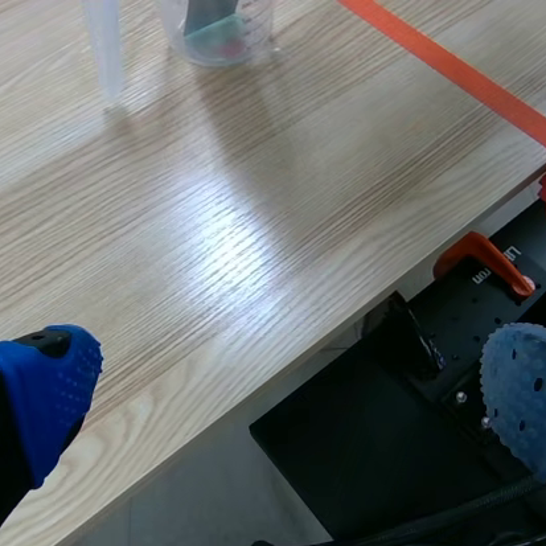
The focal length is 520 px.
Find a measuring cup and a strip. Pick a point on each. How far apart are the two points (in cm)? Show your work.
Measuring cup: pixel (212, 32), depth ≈ 33.1 cm
Strip: pixel (464, 76), depth ≈ 34.5 cm
Difference across the image ≈ 16.9 cm
Depth difference = 34.5 - 33.1 = 1.4 cm
Straight-line distance = √(difference across the image² + depth difference²) = √(16.9² + 1.4²) = 17.0 cm
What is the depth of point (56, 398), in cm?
9.8
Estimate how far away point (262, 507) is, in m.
0.936
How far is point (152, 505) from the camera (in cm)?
94.6
